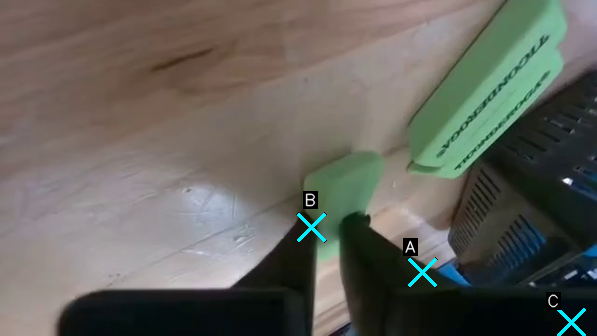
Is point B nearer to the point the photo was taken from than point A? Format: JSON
{"answer": false}
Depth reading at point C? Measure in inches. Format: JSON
{"answer_in": 1.4}
